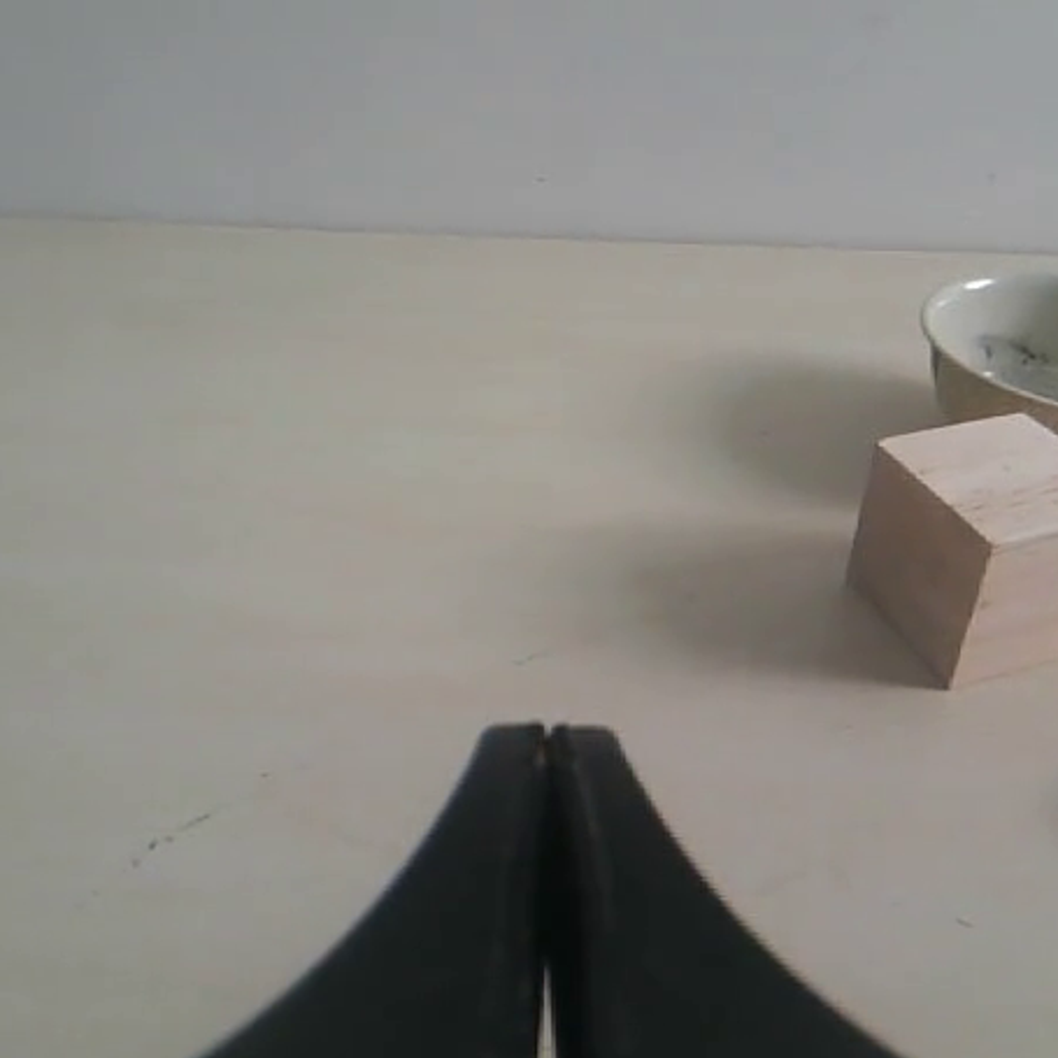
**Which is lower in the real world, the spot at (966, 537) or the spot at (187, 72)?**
the spot at (966, 537)

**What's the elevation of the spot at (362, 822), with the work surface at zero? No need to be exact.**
0.00 m

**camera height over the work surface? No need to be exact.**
0.26 m

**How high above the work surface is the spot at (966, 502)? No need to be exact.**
0.06 m

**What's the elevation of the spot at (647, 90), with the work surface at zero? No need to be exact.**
0.08 m

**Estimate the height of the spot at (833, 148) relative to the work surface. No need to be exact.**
0.06 m

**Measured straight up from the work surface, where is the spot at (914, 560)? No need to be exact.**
0.03 m

